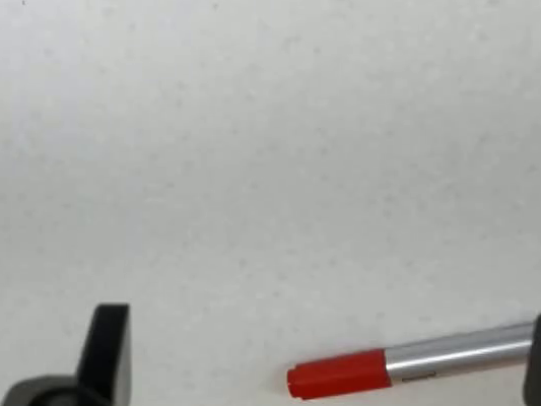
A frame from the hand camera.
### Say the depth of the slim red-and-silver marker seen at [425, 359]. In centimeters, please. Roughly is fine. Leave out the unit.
35

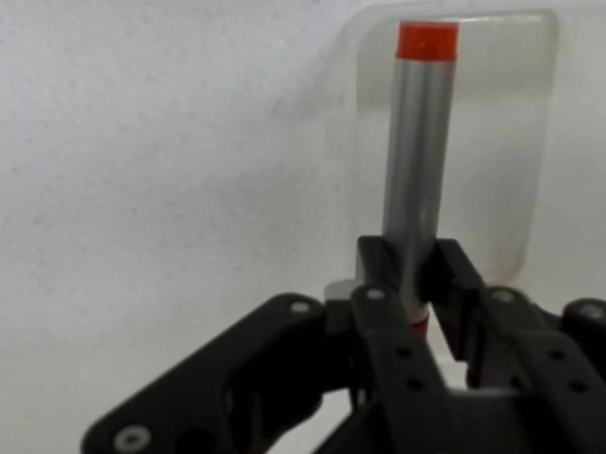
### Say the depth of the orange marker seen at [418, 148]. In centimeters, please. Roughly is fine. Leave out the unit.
15

